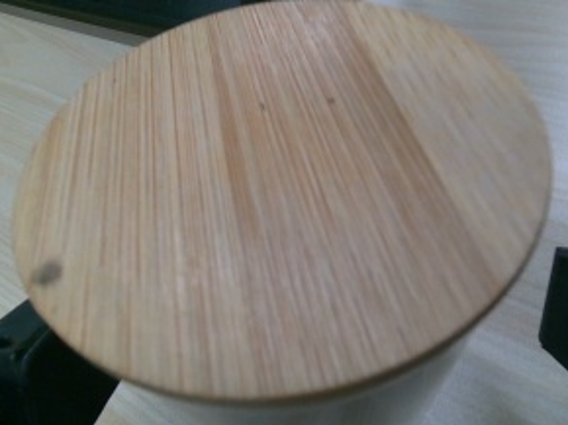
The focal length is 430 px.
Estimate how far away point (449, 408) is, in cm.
11.4
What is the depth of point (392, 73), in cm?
6.1
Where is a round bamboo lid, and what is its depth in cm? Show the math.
Location: (281, 196)
Endpoints: (16, 201), (549, 201)
Apparent span = 549 - 16 = 533 px
Physical span: about 6.4 cm
Distance from the camera = focal length * physical span / apparent span = 430 * 6.4 / 533 = 5.2 cm
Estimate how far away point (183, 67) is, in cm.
6.7
